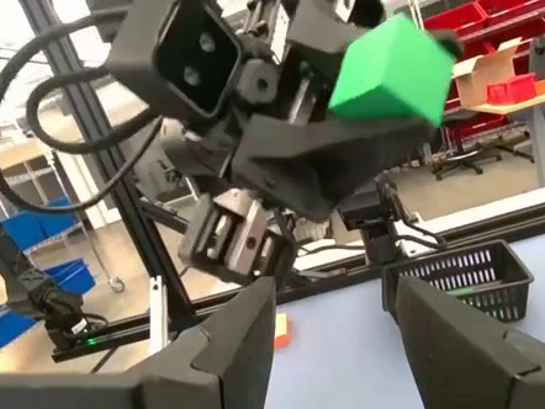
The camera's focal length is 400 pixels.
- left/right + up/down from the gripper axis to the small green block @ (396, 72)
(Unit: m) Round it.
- It's 0.02 metres right and 0.06 metres up in the gripper's frame.
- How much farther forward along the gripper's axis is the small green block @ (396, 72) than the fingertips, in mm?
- Roughly 42 millimetres ahead of the tips.
